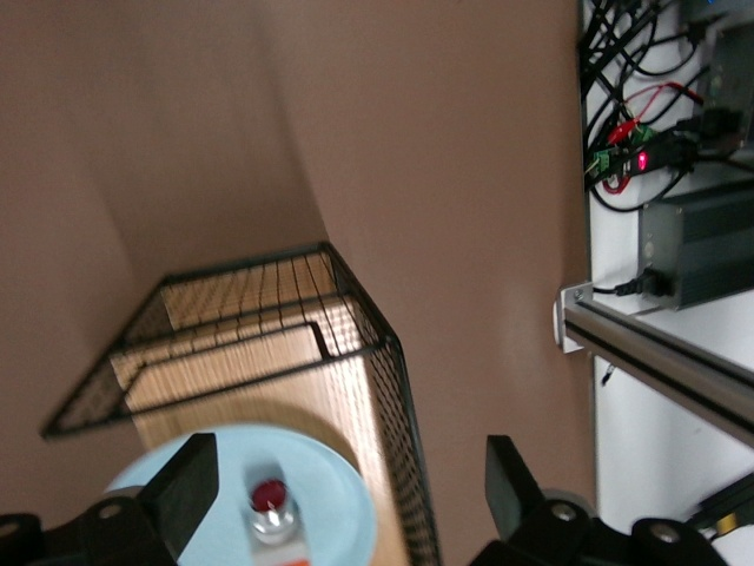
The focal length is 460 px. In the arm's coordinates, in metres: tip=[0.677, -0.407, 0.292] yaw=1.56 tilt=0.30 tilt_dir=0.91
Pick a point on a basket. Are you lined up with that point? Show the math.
Basket: at (276, 339)
Going straight down, the gripper lands at: (320, 354)
Error right in the image ≈ -0.023 m
Error up in the image ≈ 0.011 m
Image right, in the arm's axes = (cos(yaw), sin(yaw)) = (cos(1.56), sin(1.56)) = (0.011, 1.000)
Image up, in the arm's axes = (-sin(yaw), cos(yaw)) = (-1.000, 0.011)
Move = error right * image right + error up * image up = -0.023 * (0.011, 1.000) + 0.011 * (-1.000, 0.011) = (-0.011, -0.023) m
Target = tip + move = (0.677, -0.407) + (-0.011, -0.023) = (0.666, -0.430) m
Distance to move = sqrt((-0.011)^2 + (-0.023)^2) = 0.025 m
Lined up (within 0.02 m)? 0.025 >= 0.02, so no
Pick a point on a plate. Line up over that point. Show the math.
Plate: at (331, 494)
Going straight down, the gripper lands at: (320, 354)
Error right in the image ≈ 0.005 m
Error up in the image ≈ -0.124 m
Image right, in the arm's axes = (cos(yaw), sin(yaw)) = (cos(1.56), sin(1.56)) = (0.011, 1.000)
Image up, in the arm's axes = (-sin(yaw), cos(yaw)) = (-1.000, 0.011)
Move = error right * image right + error up * image up = 0.005 * (0.011, 1.000) + (-0.124) * (-1.000, 0.011) = (0.124, 0.004) m
Target = tip + move = (0.677, -0.407) + (0.124, 0.004) = (0.801, -0.403) m
Distance to move = sqrt(0.124^2 + 0.004^2) = 0.124 m
Lined up already (within 0.02 m)? 0.124 >= 0.02, so no
